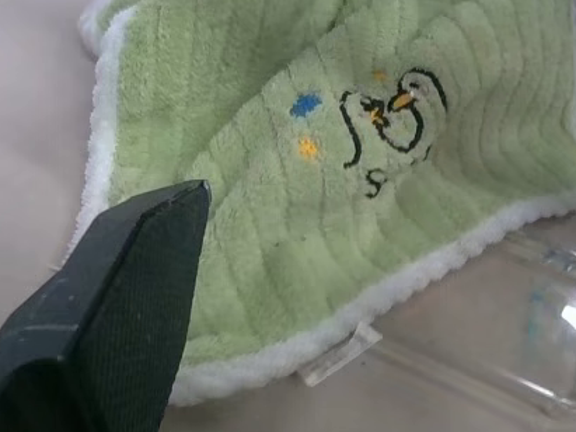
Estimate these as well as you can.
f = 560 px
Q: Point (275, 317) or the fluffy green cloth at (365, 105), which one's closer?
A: point (275, 317)
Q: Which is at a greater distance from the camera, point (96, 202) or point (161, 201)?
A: point (96, 202)
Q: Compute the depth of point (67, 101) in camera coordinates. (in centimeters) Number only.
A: 19.4
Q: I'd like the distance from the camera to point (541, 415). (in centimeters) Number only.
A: 14.9
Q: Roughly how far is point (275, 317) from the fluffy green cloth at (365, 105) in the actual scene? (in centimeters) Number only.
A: 7.2
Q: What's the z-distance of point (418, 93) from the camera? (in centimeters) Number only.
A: 17.7
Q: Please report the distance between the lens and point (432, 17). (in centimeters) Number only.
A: 18.1
